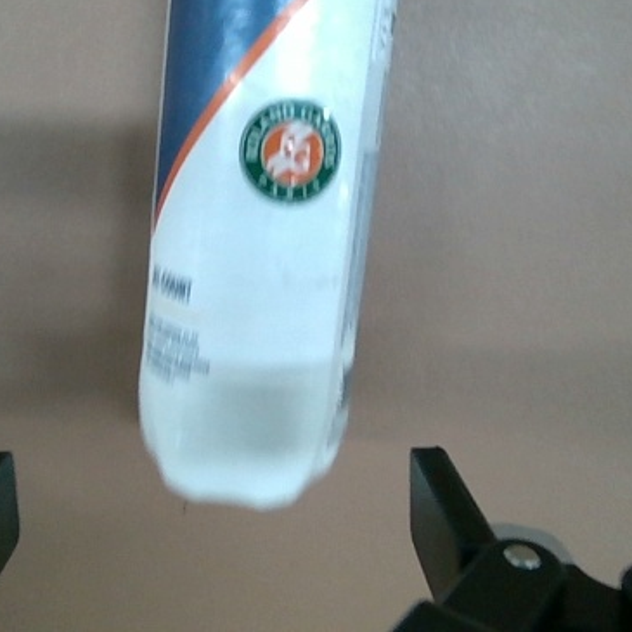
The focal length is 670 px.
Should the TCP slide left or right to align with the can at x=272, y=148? right
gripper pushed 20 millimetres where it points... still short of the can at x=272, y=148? Yes
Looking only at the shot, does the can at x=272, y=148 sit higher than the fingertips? Yes
